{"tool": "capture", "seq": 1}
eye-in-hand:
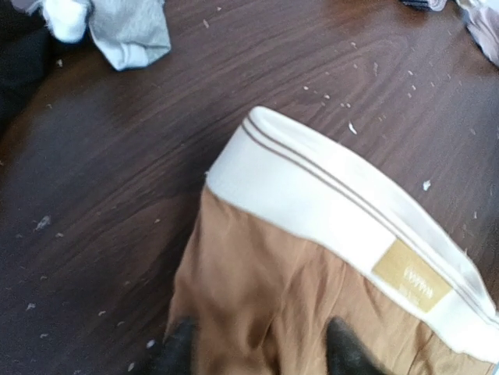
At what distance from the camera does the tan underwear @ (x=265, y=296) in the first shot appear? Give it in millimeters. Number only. 112
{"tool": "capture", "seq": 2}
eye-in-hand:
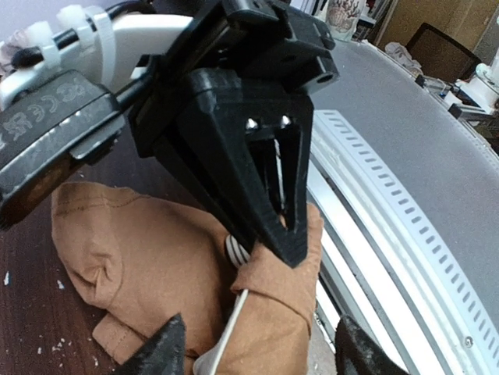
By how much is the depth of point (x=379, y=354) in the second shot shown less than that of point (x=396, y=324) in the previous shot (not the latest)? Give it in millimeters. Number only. 63
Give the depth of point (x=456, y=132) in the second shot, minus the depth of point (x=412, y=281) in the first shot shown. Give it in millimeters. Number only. 275
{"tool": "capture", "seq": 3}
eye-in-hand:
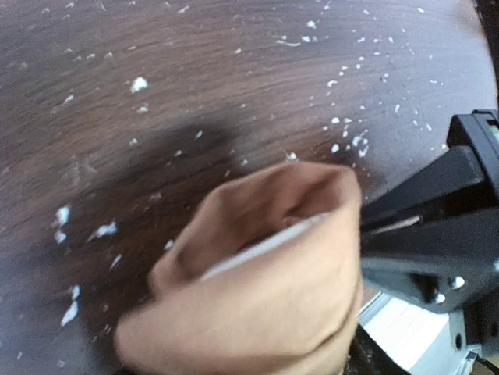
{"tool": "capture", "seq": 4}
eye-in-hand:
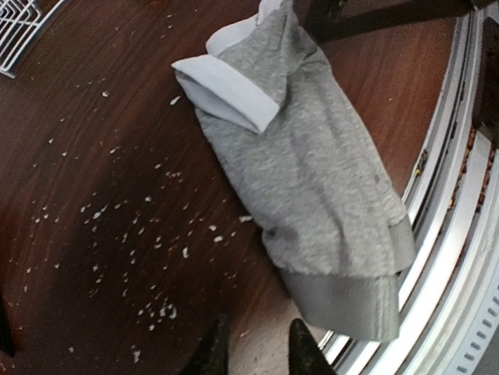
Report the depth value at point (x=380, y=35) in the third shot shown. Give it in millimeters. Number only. 128
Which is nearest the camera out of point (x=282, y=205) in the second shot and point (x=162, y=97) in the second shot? point (x=162, y=97) in the second shot
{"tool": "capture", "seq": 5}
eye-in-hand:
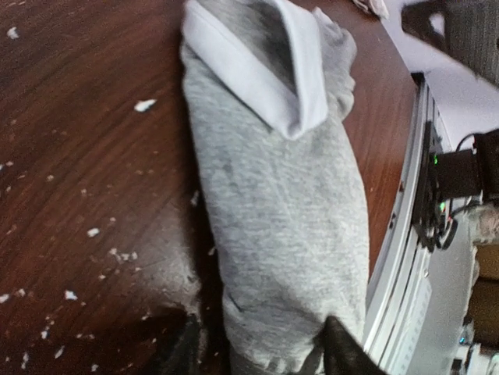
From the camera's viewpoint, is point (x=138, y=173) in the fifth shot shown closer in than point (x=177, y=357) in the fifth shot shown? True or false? false
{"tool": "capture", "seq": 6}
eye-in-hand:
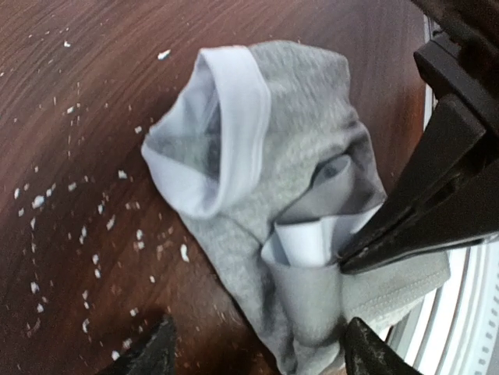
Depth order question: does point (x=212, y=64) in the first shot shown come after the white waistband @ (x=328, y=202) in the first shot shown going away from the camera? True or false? true
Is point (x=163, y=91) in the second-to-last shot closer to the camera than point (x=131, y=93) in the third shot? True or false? false
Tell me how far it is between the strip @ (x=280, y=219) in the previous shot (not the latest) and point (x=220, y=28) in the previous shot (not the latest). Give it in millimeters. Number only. 78
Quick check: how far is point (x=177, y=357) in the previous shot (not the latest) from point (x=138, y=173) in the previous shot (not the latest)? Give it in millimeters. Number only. 66
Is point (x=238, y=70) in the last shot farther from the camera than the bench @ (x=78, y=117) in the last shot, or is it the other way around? bench @ (x=78, y=117) in the last shot
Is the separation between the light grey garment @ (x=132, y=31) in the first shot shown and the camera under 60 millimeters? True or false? false
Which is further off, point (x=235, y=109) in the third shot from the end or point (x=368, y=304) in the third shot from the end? point (x=235, y=109) in the third shot from the end
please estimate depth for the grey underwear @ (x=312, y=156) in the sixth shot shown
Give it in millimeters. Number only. 107
